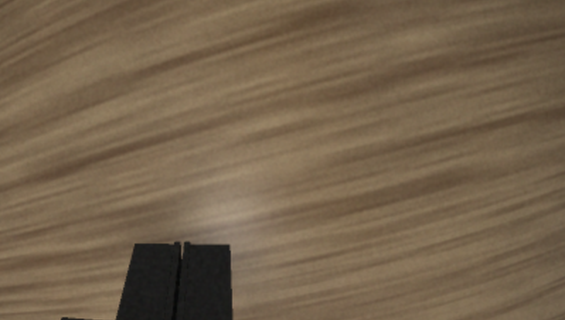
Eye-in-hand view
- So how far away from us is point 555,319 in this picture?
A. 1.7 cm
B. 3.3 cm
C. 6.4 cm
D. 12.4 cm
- D
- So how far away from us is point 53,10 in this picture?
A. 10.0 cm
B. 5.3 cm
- A
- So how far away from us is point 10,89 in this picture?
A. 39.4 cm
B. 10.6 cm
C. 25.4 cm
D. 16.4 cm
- B
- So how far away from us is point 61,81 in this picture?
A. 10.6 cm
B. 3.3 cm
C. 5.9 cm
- A
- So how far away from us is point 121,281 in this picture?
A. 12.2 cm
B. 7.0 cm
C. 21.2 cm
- A
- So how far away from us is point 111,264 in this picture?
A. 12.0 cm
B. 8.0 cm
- A
